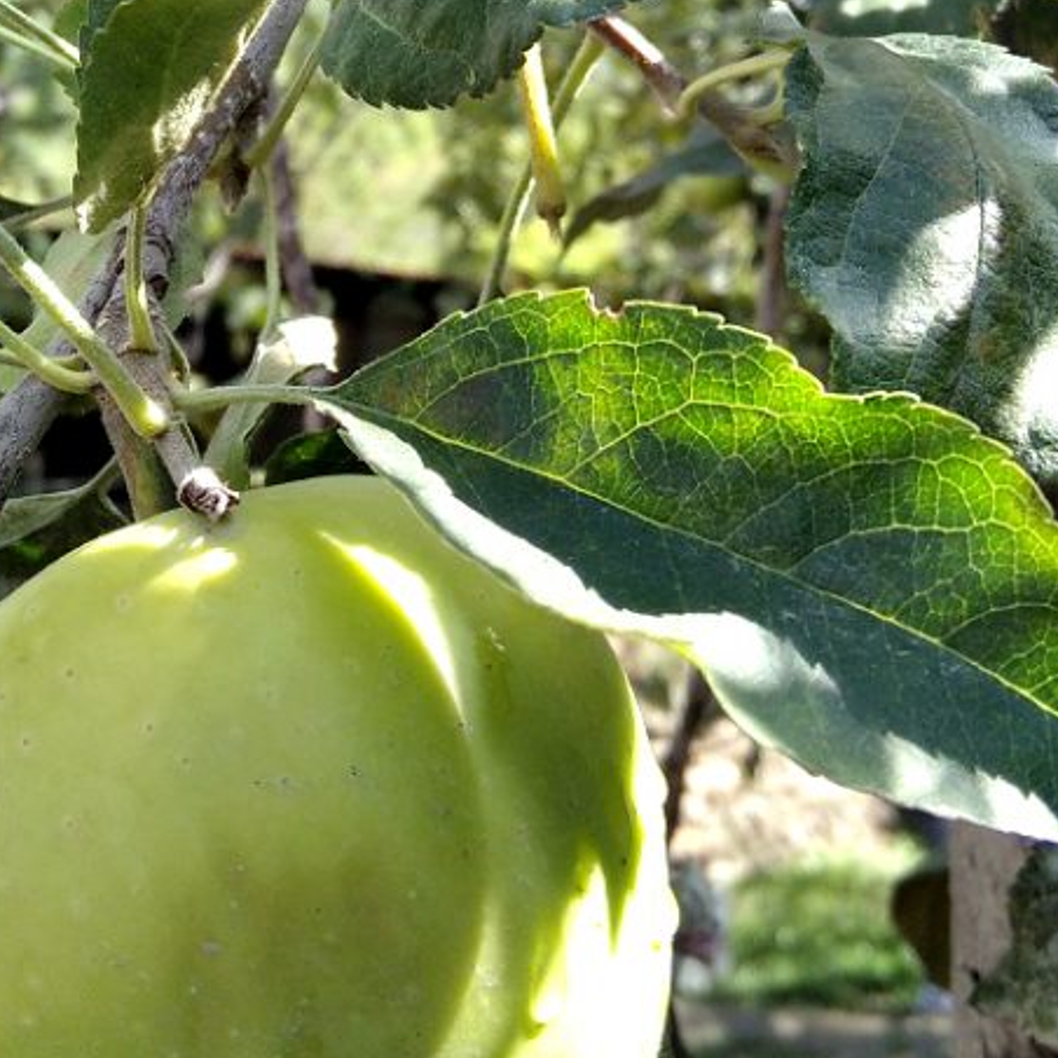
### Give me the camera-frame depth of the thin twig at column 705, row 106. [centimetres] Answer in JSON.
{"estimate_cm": 33.3}

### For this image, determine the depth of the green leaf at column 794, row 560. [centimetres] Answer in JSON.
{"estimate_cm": 23.6}

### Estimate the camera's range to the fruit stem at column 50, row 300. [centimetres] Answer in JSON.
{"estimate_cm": 25.0}

